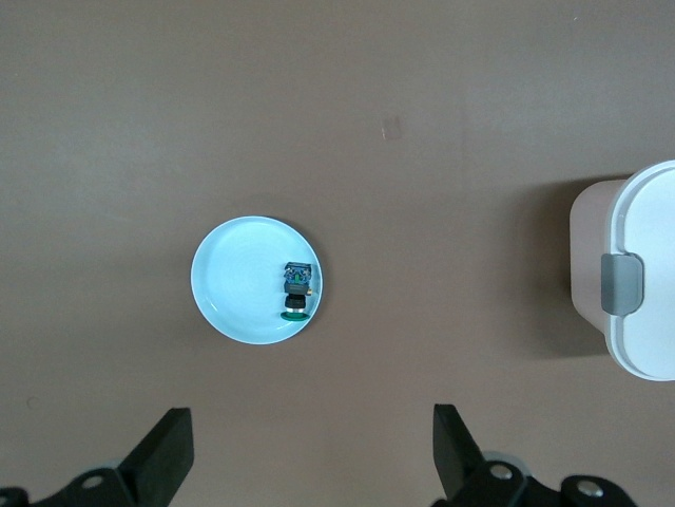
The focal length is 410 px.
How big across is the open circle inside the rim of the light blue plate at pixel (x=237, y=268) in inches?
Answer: 7
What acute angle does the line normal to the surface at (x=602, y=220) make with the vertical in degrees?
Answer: 75
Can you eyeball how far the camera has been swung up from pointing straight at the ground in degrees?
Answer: 10
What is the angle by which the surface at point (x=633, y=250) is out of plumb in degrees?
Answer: 83
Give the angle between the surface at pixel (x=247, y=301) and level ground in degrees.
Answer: 3
